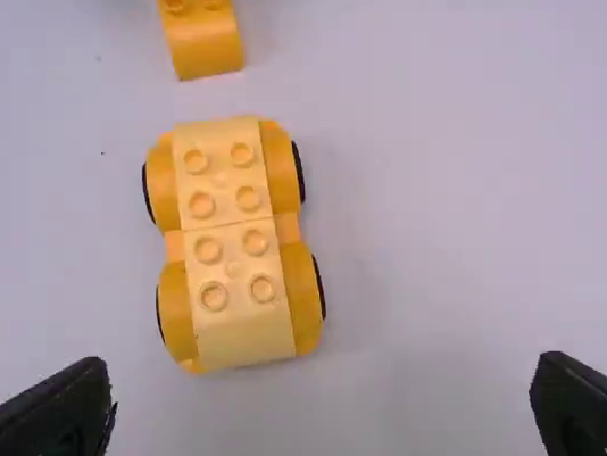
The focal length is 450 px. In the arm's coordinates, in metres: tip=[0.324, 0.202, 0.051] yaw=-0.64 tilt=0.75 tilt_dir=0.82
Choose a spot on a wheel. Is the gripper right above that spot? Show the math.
Wheel: pixel (294, 151)
Where the gripper would land: (302, 367)
Error right in the image ≈ -0.005 m
Error up in the image ≈ 0.084 m
Image right, in the arm's axes = (cos(yaw), sin(yaw)) = (cos(-0.64), sin(-0.64)) = (0.802, -0.597)
Image up, in the arm's axes = (-sin(yaw), cos(yaw)) = (0.597, 0.802)
Move = error right × image right + error up × image up = -0.005 × (0.802, -0.597) + 0.084 × (0.597, 0.802) = (0.046, 0.070) m
New position = tip + move = (0.324, 0.202) + (0.046, 0.070) = (0.370, 0.272) m
Distance to move = √(0.046² + 0.070²) = 0.084 m
Lined up (within 0.02 m)? 0.084 ≥ 0.02, so no
